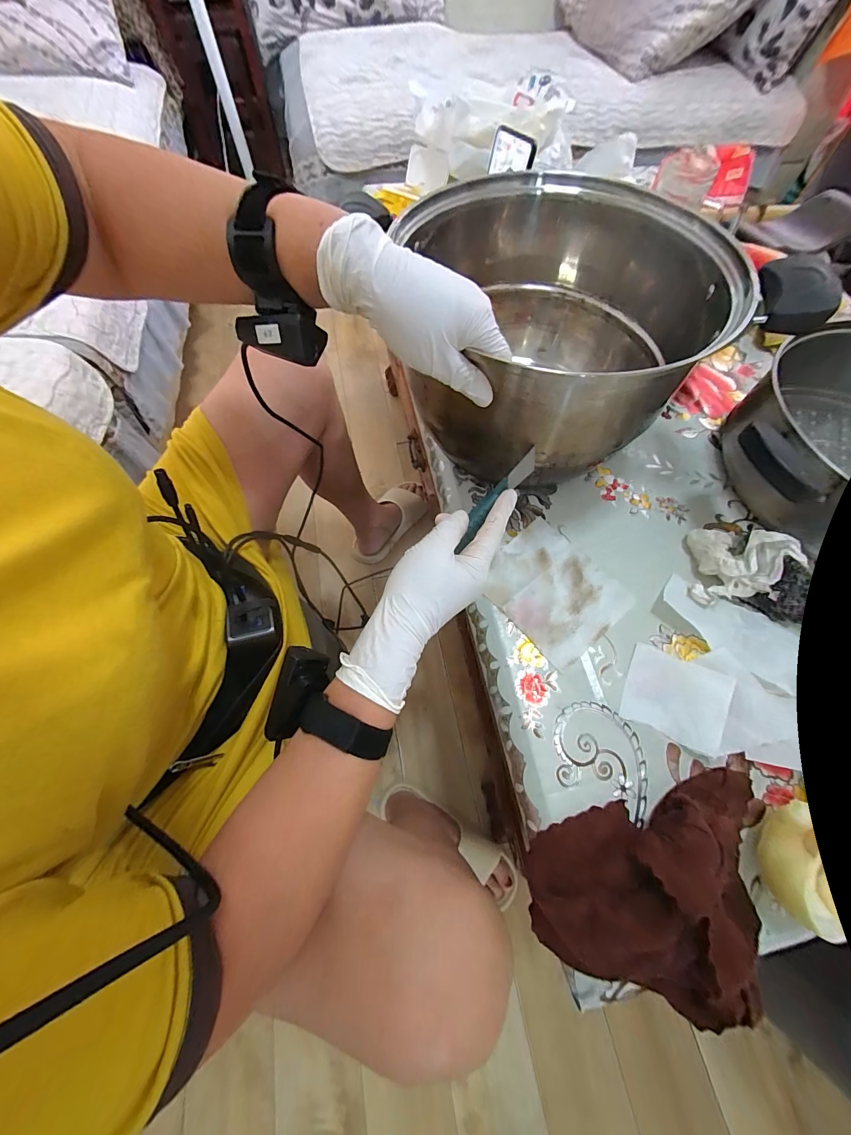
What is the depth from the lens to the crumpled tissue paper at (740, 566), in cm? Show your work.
Edge pixels: (692, 567), (805, 554)
Physical size parallel to the image plane ≈ 11.3 cm
Size in the image = √((805 − 692)² + (567 − 554)²) = 114 px
Focal length ≈ 370 px
Depth = focal length × physical size ÷ size in the image = 370 × 11.3 ÷ 114 = 36.7 cm
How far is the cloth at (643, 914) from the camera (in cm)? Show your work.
Edge pixels: (712, 767), (713, 1033)
Physical size parallel to the image plane ≈ 19.5 cm
Size in the image = √((713 − 712)² + (1033 − 767)²) = 266 px
Depth = focal length × physical size ÷ size in the image = 370 × 19.5 ÷ 266 = 27.1 cm
